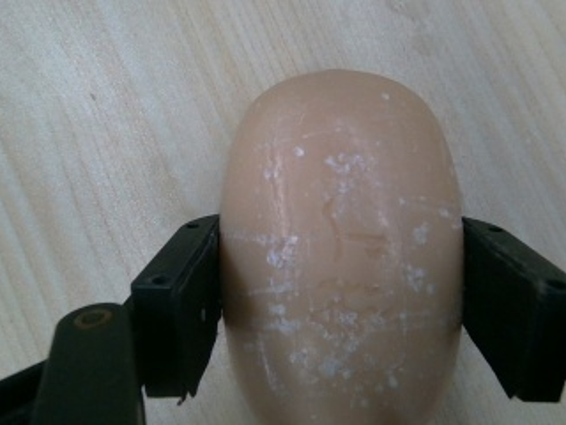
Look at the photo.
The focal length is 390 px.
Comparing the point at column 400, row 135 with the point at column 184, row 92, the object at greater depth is the point at column 184, row 92.
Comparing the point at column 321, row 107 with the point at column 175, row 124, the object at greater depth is the point at column 175, row 124.
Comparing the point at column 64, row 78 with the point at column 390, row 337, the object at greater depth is the point at column 64, row 78.
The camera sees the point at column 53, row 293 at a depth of 11.0 centimetres.
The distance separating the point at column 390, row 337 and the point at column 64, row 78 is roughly 10.8 centimetres.
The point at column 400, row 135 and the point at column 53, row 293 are 10.1 centimetres apart.
